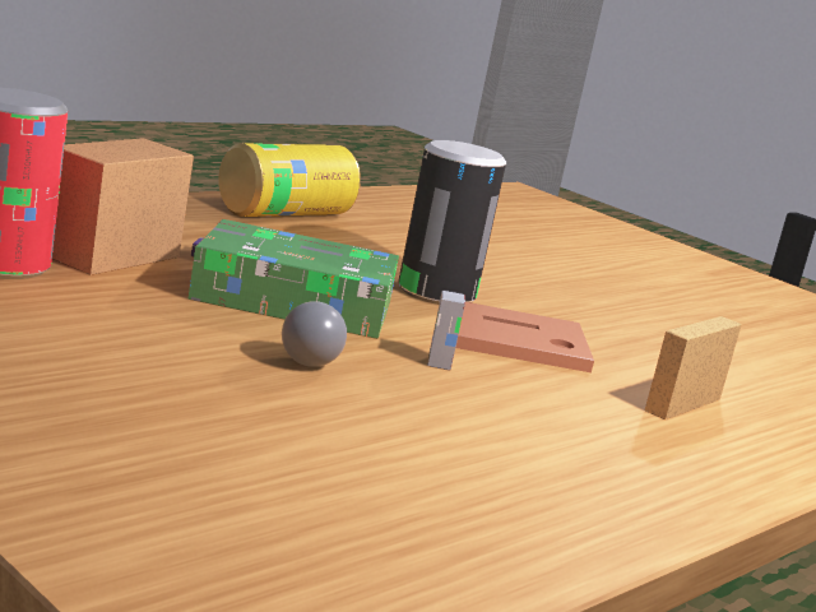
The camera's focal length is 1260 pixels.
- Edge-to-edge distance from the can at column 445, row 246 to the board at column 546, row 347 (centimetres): 1
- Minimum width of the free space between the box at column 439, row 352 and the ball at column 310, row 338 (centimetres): 7
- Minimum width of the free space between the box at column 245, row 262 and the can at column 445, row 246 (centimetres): 3
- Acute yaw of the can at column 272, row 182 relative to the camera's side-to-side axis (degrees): 42
